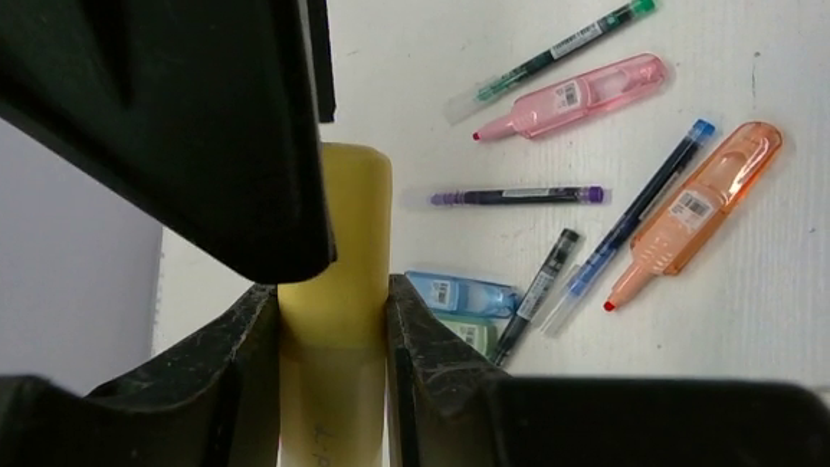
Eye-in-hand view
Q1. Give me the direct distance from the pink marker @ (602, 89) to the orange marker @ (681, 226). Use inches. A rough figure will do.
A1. That's roughly 3 in.

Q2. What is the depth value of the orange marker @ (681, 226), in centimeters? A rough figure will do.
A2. Maybe 28 cm.

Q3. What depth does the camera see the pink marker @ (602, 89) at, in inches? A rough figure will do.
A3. About 12 in.

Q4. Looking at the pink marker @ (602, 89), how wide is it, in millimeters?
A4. roughly 24 mm

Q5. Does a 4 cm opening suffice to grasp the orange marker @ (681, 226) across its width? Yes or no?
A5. yes

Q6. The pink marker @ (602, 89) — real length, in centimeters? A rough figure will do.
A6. Best guess, 12 cm.

